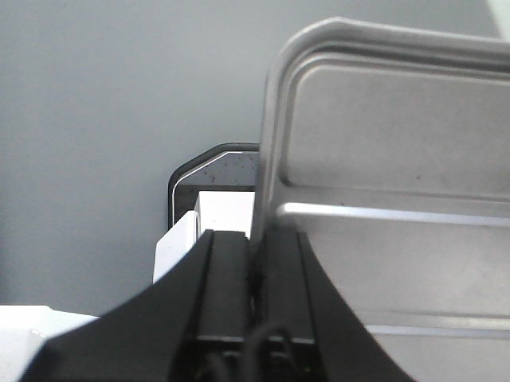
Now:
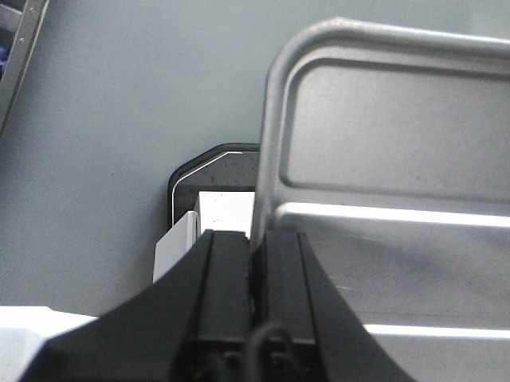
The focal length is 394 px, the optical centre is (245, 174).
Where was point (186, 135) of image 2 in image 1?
[185, 134]
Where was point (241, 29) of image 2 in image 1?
[240, 29]
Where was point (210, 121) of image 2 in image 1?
[210, 120]
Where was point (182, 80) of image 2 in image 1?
[182, 80]
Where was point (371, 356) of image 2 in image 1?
on the gripper
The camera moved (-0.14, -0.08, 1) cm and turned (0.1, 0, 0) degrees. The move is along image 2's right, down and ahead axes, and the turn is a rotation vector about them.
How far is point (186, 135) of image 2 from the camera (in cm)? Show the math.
Match in image 1: (185, 134)
Lens distortion: small
Without the rotation = (185, 134) rotated by (-0.1, 0, 0) degrees = (185, 135)
Shift in x = 185 - 186 = -1 px, too small to triangulate
Estimated depth ≈ 92.5 cm
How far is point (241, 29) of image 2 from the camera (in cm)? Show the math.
Match in image 1: (240, 29)
Lens distortion: small
Without the rotation = (240, 29) rotated by (-0.1, 0, 0) degrees = (240, 30)
Shift in x = 240 - 241 = -1 px, too small to triangulate
Estimated depth ≈ 92.9 cm
